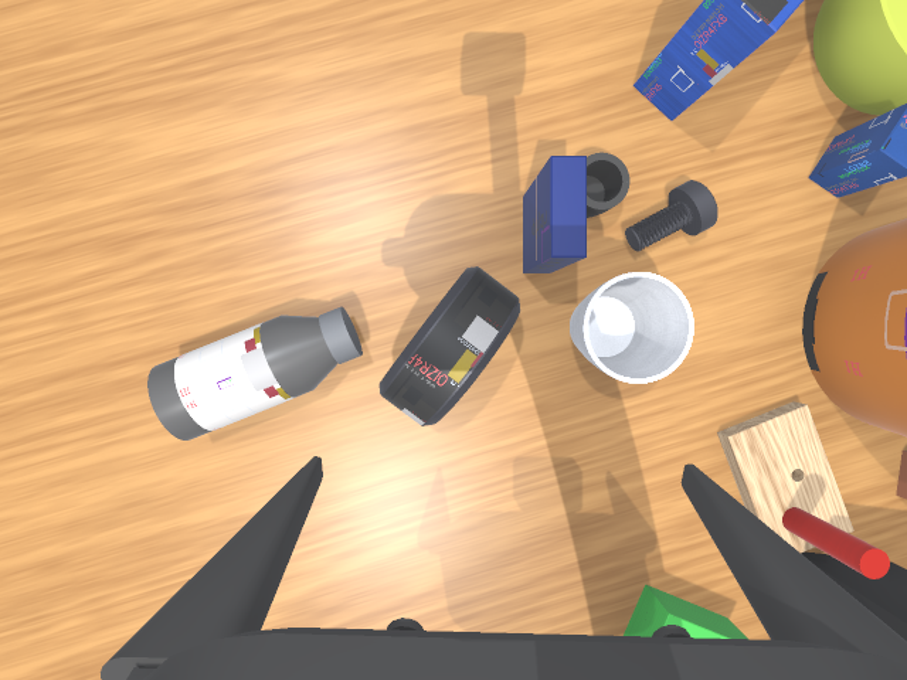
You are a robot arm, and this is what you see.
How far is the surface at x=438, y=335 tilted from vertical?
Approx. 88°.
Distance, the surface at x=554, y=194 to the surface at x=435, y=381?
Approx. 0.102 m.
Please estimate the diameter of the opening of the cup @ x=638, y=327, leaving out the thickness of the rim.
Approx. 0.051 m.
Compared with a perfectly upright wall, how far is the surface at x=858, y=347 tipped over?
Approx. 4°.
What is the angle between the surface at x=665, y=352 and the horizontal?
Approx. 84°.
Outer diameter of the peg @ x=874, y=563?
Approx. 0.015 m.
